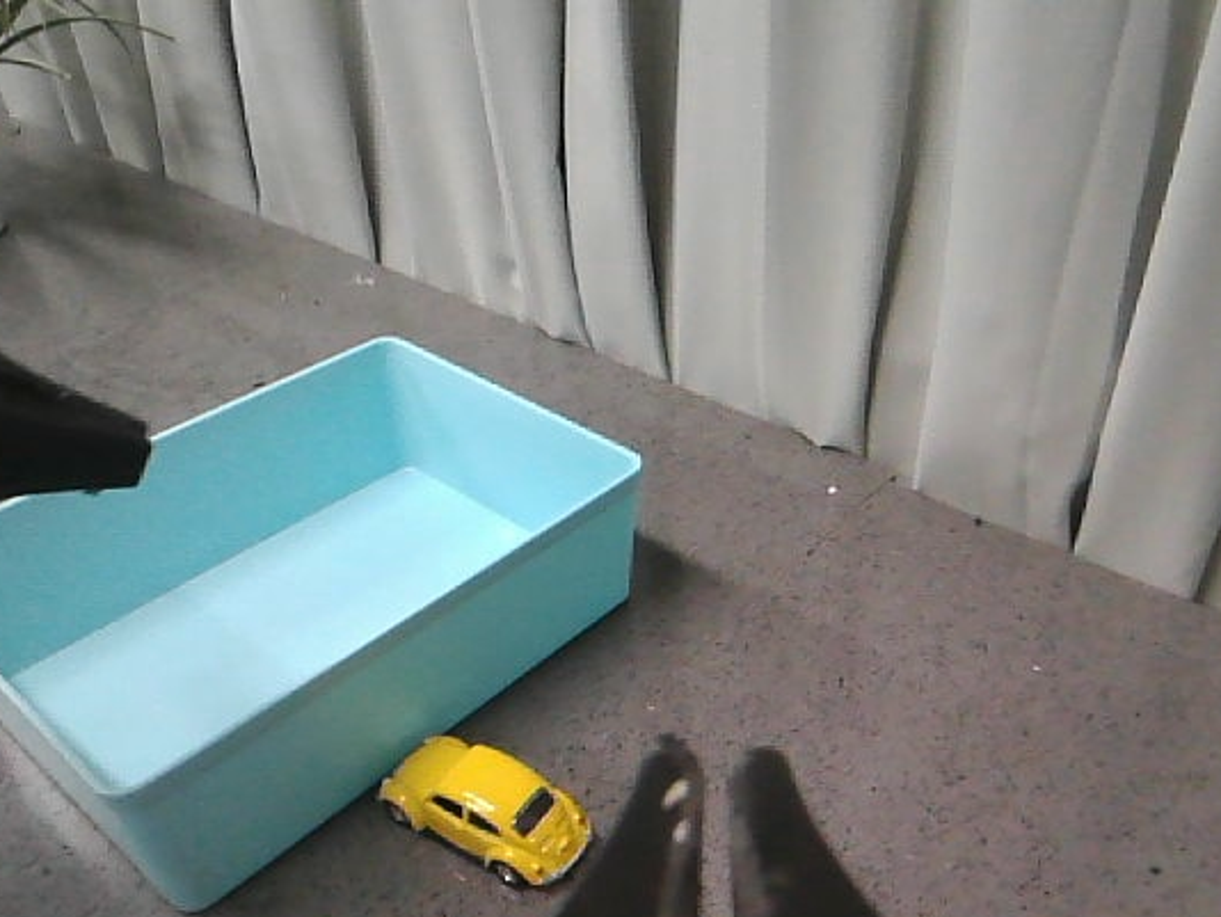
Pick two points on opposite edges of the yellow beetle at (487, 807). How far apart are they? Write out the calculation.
Physical span ≈ 4.7 cm
Opposite edges: (464, 849), (515, 760)
Span in the image = √((515 - 464)² + (849 - 760)²) = 103 px
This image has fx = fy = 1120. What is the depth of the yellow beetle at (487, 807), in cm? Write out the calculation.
Distance from the camera = focal length × physical span / span in the image = 1120 × 4.7 / 103 = 51.1 cm
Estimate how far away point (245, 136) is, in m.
1.118
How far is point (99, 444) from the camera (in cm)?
38.4
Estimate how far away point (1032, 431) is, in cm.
67.9
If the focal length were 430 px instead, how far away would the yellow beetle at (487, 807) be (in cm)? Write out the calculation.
Distance from the camera = focal length × physical span / span in the image = 430 × 4.7 / 103 = 19.6 cm
